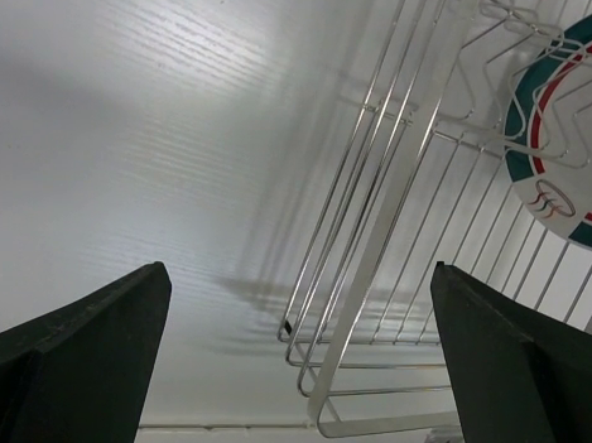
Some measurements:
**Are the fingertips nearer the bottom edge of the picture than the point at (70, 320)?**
No

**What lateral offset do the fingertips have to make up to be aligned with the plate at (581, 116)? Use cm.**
22.5 to the right

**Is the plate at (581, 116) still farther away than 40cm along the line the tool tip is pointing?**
No

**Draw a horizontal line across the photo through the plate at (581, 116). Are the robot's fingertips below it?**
Yes

